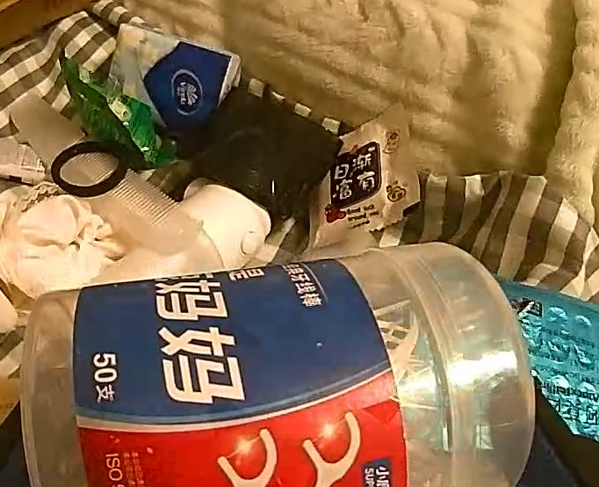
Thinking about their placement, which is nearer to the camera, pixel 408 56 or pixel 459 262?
pixel 459 262

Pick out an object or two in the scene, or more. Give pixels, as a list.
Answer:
- clear plastic floss-pick jar (272, 410)

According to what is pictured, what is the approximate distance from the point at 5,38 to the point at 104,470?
288 mm

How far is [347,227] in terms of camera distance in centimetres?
24.5

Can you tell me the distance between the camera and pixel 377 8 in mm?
242

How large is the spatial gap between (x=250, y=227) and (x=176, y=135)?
0.256 ft

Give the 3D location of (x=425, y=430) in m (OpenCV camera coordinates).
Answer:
(0.021, 0.031, 0.085)

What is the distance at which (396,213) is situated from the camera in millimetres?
233

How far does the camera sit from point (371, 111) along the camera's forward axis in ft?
0.840

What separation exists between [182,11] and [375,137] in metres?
0.139

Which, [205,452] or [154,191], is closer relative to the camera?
[205,452]

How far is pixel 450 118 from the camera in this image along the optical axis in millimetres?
238

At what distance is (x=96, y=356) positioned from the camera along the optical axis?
0.264ft

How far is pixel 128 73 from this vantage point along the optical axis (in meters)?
0.279

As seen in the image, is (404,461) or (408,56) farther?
(408,56)

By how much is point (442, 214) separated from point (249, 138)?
0.099m

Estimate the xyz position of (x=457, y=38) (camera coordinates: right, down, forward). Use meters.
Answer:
(0.073, -0.094, 0.230)

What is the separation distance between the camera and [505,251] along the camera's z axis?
22.0cm
